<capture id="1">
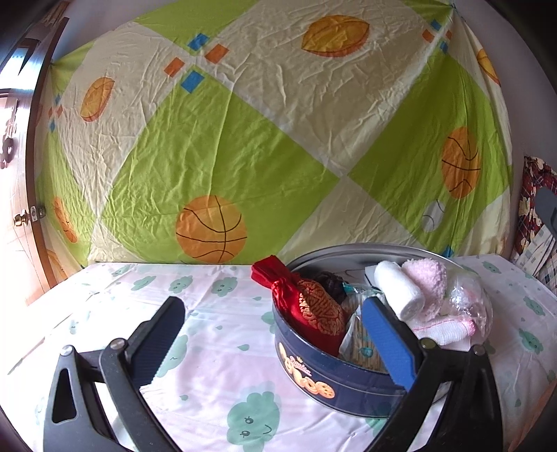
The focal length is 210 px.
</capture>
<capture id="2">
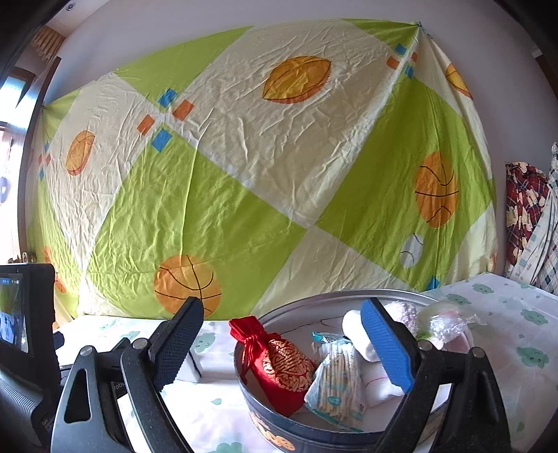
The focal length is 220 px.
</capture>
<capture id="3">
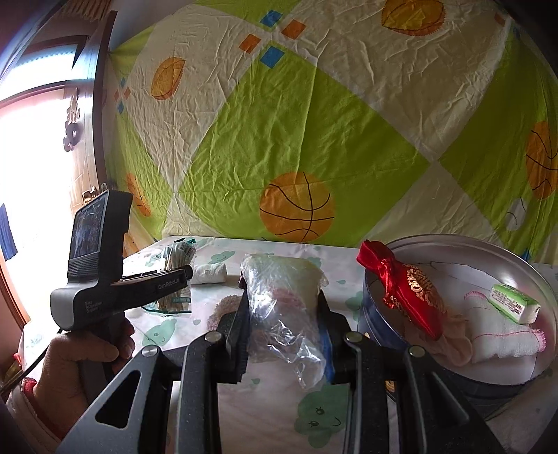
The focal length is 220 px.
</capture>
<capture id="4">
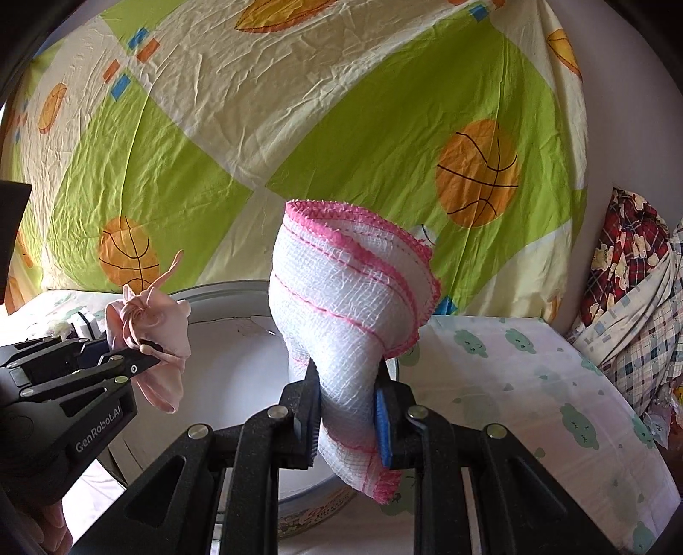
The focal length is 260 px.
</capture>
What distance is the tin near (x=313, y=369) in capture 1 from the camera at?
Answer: 140 mm
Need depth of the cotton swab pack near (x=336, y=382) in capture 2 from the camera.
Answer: 155 mm
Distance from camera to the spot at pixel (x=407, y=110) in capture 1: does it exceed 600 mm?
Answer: no
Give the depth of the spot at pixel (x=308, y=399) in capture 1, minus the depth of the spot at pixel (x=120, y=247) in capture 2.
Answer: -212 mm
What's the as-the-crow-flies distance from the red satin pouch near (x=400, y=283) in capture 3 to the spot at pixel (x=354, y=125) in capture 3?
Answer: 248 mm
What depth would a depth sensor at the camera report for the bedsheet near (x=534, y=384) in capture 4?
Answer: 234 mm
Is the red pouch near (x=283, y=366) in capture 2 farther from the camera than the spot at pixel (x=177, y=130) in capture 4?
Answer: no
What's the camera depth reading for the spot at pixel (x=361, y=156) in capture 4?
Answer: 305 mm
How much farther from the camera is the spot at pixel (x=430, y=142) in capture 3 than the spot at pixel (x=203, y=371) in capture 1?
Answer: 66 mm
